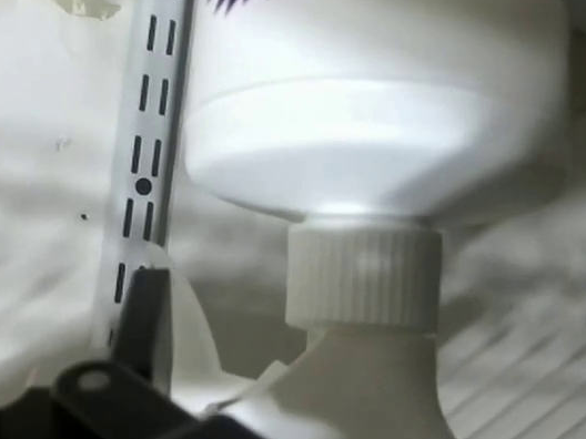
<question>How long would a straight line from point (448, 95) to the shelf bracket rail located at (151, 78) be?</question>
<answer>29.1 centimetres</answer>
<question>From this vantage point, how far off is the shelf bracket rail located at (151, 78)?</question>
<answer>Roughly 41.2 centimetres.</answer>
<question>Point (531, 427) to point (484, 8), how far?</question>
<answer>About 39.8 centimetres, straight-line.</answer>
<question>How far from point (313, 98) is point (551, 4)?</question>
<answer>They're about 5.0 centimetres apart.</answer>
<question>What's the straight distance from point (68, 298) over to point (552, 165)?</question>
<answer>Around 27.8 centimetres, point to point.</answer>
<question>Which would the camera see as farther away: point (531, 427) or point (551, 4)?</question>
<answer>Farther: point (531, 427)</answer>
